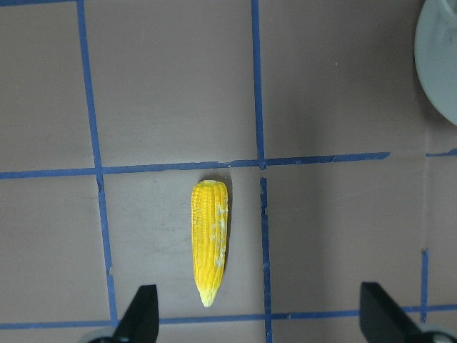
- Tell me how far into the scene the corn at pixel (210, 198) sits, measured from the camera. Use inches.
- 17.4 inches, roughly.
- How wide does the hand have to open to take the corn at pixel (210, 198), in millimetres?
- I'd say 47 millimetres.
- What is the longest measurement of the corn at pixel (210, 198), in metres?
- Estimated 0.182 metres.
